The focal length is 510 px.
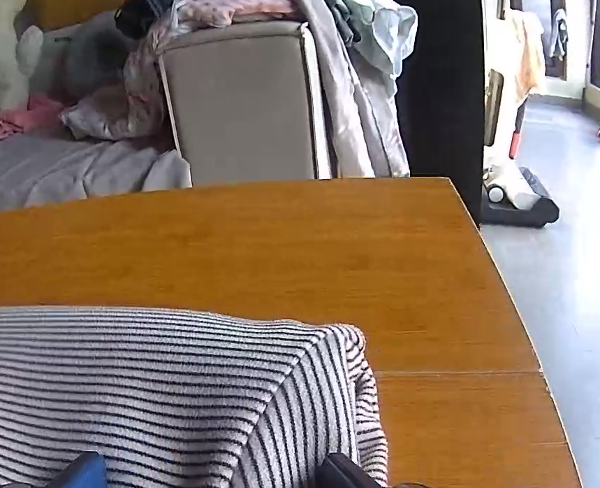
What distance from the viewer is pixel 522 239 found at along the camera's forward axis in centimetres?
153.1

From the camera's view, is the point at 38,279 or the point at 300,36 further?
the point at 300,36

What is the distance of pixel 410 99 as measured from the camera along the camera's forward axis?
1.24 meters

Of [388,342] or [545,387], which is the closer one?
[545,387]

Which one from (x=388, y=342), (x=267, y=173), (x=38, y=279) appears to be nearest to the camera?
(x=388, y=342)

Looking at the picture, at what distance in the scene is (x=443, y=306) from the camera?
11.33 inches

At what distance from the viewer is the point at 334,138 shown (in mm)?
923

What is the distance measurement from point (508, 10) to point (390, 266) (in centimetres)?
147.3

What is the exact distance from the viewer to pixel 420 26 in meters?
1.17

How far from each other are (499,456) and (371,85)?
981 millimetres

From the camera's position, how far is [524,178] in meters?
1.72

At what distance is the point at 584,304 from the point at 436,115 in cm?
61.0

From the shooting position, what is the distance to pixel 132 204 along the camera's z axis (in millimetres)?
466

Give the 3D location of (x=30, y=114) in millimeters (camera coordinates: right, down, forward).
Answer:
(-721, -389, 1283)

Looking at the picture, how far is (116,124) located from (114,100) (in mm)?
124

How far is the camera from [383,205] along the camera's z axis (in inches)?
16.40

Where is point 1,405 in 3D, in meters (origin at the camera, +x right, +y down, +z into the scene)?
(-0.095, 0.050, 0.141)

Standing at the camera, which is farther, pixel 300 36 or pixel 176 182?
pixel 176 182

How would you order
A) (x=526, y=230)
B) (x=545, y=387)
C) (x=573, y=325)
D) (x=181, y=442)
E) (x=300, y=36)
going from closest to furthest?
1. (x=181, y=442)
2. (x=545, y=387)
3. (x=300, y=36)
4. (x=573, y=325)
5. (x=526, y=230)

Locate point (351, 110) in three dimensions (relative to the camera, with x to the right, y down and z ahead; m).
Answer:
(0.099, -0.245, 0.933)

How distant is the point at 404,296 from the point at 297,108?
56.9 centimetres

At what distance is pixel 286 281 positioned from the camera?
0.32 meters

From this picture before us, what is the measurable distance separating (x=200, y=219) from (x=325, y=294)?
15.5 centimetres
